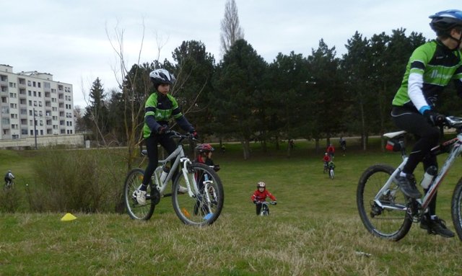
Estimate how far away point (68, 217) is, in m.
6.957
